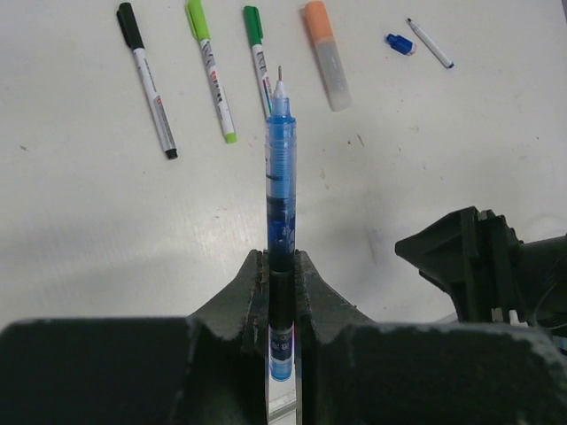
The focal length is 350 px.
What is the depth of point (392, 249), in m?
0.401
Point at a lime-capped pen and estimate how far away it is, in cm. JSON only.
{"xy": [211, 71], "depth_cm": 32.6}
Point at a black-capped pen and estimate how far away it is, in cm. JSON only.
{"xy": [149, 82], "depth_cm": 30.4}
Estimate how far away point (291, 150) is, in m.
0.106
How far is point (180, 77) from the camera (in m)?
0.322
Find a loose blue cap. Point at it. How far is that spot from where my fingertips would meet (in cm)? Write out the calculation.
Where the fingertips would meet: at (284, 258), depth ≈ 14.9 cm
Loose blue cap: at (400, 43), depth ≈ 42.1 cm
Ahead = object depth − fingertip depth = 42.1 − 14.9 = 27.2 cm
Right of the fingertips ≈ 14.2 cm
Down from the fingertips ≈ -22.9 cm
Distance = √(ahead² + right² + down²) = √(27.2² + 14.2² + (-22.9)²) = 38.3 cm
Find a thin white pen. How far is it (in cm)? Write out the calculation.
Pixel: (431, 43)
Opposite edges: (406, 19), (451, 68)
Apparent span = √((451 − 406)² + (68 − 19)²) = 67 px
Physical span ≈ 8.8 cm
Depth = focal length × physical span ÷ apparent span = 350 × 8.8 ÷ 67 = 46.0 cm
